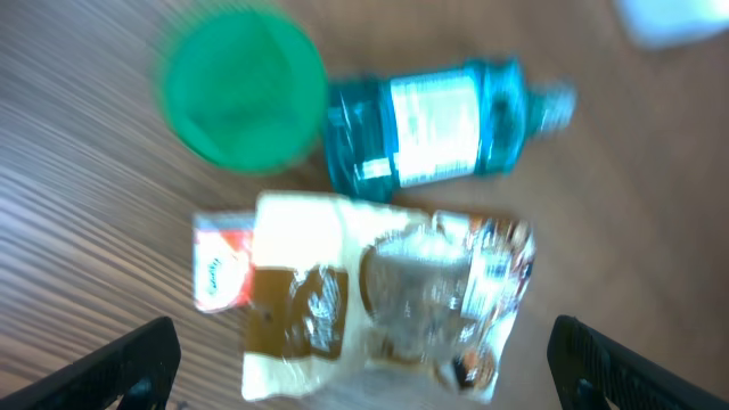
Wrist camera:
- Gripper pointing at the green lid with under 4 centimetres of offset from its axis? Write 1 for yes and 0 for no.
- 0
- How far to go forward till I'm level with the green lid?
- 8.2 centimetres
